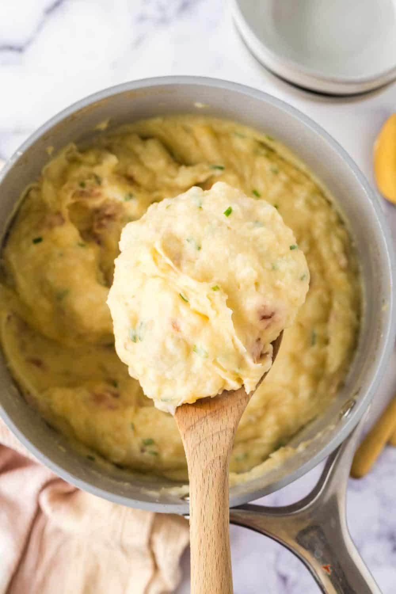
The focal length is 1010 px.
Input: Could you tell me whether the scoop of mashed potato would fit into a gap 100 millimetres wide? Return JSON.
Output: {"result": true}
